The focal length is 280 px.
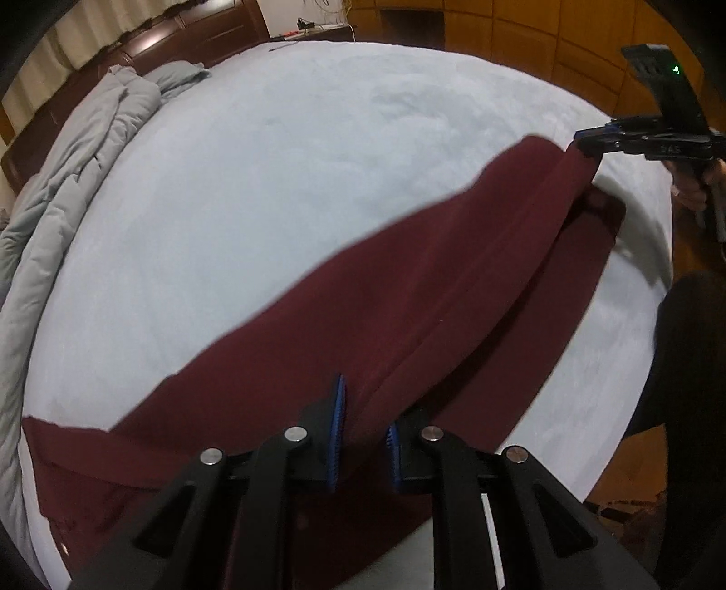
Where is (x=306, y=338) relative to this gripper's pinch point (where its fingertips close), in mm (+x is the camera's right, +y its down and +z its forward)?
(-34, -16, 38)

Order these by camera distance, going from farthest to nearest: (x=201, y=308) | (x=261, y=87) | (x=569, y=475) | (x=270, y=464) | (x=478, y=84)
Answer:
(x=261, y=87) → (x=478, y=84) → (x=201, y=308) → (x=569, y=475) → (x=270, y=464)

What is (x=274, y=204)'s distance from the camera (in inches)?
10.82

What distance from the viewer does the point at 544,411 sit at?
0.498 feet

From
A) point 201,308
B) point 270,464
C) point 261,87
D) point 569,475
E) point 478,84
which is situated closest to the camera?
point 270,464

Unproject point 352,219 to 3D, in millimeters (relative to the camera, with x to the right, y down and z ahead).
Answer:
(-8, -79, 242)

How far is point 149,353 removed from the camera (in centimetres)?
22.0

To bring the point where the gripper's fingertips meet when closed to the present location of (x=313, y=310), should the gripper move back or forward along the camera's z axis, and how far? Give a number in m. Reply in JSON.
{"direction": "forward", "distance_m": 0.046}

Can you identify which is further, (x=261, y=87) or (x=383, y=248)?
(x=261, y=87)

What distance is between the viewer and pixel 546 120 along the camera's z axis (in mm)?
277

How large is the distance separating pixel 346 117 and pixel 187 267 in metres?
0.295

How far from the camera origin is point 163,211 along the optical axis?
330mm

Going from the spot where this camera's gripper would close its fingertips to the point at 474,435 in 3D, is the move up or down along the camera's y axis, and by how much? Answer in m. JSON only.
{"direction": "down", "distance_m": 0.038}

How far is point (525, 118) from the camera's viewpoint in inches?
11.11

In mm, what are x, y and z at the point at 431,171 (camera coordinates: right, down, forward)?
(70, -139, 253)

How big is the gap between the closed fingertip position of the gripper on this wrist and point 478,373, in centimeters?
7.1

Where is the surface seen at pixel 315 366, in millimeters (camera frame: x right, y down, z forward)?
(-28, 34, 161)

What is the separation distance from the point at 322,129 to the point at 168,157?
385 millimetres

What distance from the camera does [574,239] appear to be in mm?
179

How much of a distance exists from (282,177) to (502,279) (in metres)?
0.272

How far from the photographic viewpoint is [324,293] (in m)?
0.182

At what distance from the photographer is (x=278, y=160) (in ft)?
1.039

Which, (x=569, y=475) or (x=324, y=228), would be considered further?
(x=324, y=228)

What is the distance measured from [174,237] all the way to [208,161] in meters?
0.174

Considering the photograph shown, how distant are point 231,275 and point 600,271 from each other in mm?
335

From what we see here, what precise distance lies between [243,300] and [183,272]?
0.341 ft

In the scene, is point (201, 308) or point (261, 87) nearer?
point (201, 308)
